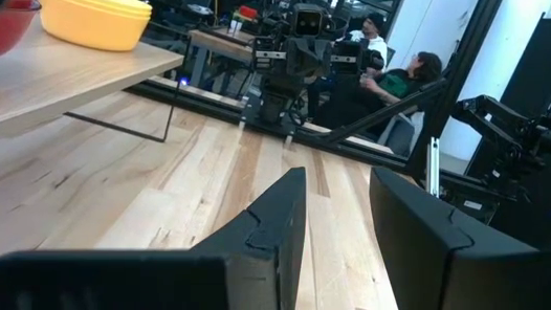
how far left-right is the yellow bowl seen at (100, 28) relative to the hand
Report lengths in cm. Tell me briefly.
Best guess: 24 centimetres left.
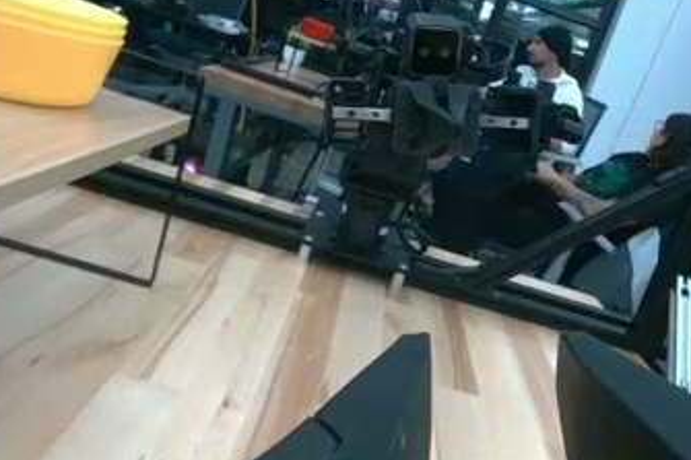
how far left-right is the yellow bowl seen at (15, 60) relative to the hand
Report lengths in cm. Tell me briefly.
Best guess: 25 centimetres left.
